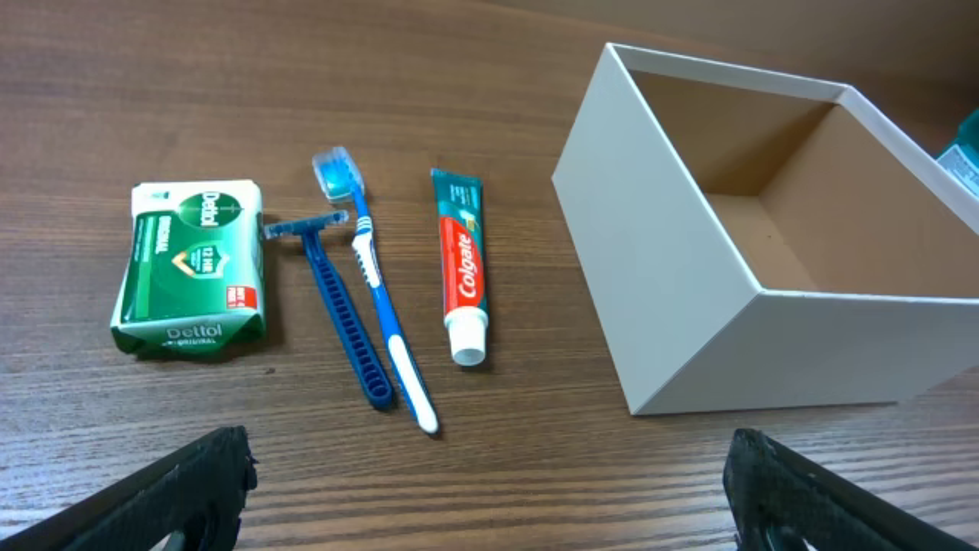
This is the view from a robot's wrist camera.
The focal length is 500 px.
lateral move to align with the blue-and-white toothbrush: Left by 0.092 m
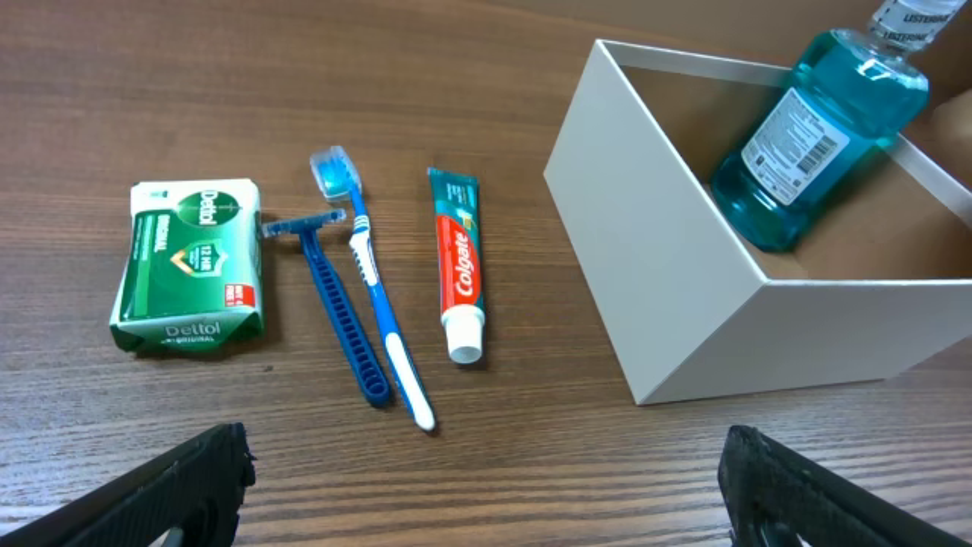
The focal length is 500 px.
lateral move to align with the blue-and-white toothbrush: Left by 0.096 m
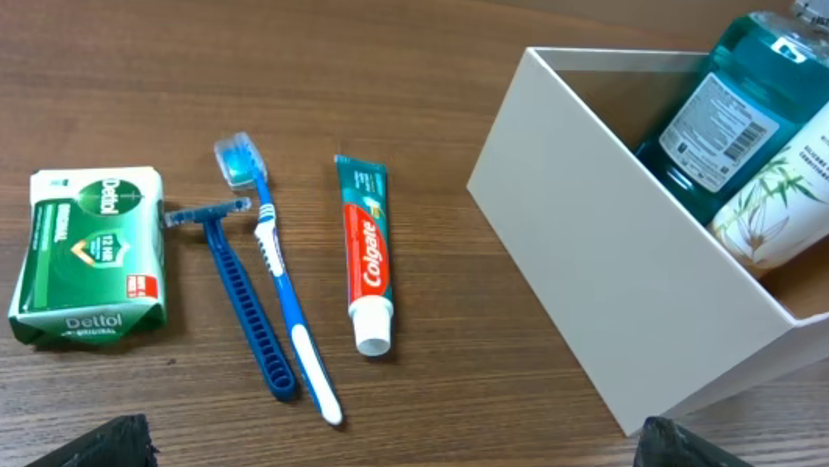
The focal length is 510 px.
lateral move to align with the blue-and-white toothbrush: Left by 0.093 m
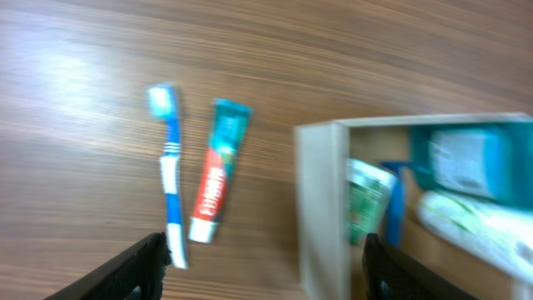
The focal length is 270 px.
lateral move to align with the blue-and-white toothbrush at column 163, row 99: Left by 0.106 m
